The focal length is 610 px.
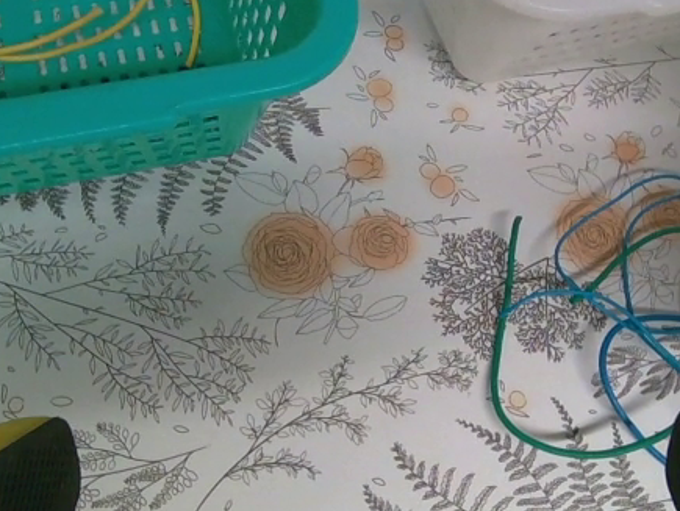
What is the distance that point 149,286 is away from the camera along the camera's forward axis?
26.0 centimetres

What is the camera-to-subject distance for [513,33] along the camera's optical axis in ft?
0.79

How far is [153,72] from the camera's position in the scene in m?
0.29

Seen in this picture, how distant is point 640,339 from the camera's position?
0.899 ft

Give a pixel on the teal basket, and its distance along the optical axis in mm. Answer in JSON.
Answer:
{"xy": [169, 108], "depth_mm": 172}

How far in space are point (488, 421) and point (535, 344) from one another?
0.133 ft

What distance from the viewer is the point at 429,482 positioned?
24.6 cm

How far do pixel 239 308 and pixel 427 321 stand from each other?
0.265 ft

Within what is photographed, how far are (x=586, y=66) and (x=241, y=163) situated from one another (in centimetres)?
19.5

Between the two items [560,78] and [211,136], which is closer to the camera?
[211,136]

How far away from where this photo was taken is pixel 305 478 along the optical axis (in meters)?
0.24

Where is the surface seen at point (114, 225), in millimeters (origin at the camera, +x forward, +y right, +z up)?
(267, -98, 13)

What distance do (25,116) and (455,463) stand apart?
0.20 meters

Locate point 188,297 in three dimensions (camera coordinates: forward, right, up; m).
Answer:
(0.260, -0.064, -0.017)

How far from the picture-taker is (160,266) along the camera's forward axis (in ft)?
0.86

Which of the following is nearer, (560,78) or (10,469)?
(10,469)

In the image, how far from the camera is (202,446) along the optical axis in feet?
0.79
